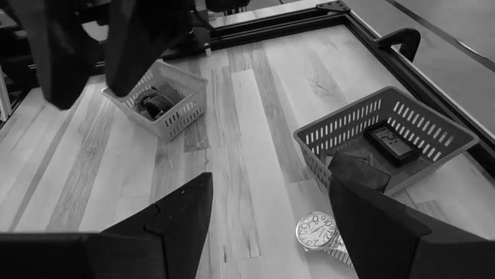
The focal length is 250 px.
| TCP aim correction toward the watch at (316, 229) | 2.3 in to the right / 4.5 in down. |
